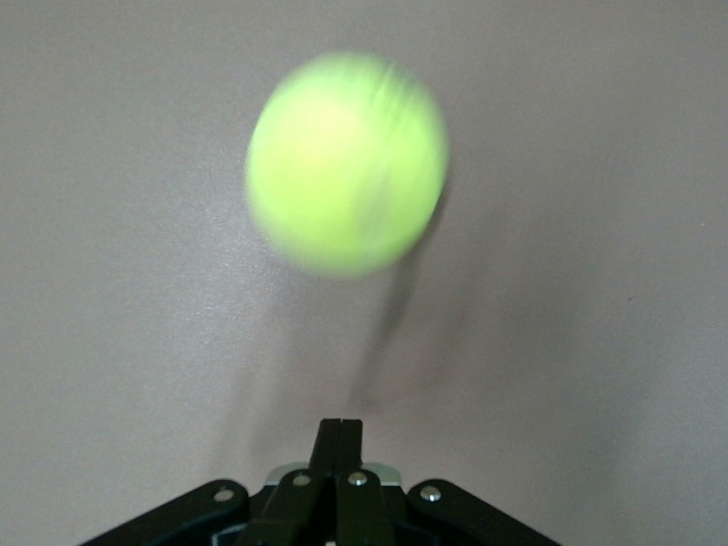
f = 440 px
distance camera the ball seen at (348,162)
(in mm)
Its depth is about 156 mm.
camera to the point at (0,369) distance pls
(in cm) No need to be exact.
Roughly 18 cm from the viewpoint.
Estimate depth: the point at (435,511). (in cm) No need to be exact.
It's about 10 cm away.
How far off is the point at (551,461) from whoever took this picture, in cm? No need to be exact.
Depth: 20 cm.
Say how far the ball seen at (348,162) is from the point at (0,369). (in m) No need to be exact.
About 0.17 m, straight-line.
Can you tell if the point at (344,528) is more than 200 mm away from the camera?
No
